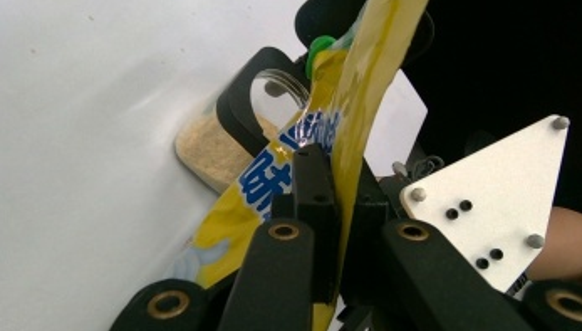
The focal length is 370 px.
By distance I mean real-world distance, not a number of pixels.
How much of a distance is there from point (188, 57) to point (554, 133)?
0.830ft

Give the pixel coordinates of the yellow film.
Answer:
(356, 94)

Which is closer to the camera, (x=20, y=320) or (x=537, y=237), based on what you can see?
(x=537, y=237)

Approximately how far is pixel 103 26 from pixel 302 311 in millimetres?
272

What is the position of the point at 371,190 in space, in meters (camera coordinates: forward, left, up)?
(0.088, -0.019, -0.006)

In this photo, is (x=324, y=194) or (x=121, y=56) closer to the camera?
(x=324, y=194)

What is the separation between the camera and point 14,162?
0.20 meters

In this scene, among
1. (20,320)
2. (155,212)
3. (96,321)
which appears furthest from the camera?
(155,212)

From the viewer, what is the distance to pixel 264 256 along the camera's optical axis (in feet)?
0.22

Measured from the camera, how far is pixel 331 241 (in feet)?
0.27

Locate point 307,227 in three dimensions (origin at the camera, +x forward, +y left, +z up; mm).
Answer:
(76, -3, -13)

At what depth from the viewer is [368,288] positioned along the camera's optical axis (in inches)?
3.34

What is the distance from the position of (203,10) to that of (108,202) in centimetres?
19.0

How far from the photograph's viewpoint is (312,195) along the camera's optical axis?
0.277 ft

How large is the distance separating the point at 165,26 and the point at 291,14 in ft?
0.52

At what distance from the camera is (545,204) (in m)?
0.14

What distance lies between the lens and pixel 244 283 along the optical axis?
0.06m

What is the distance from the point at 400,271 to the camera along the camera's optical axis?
66mm
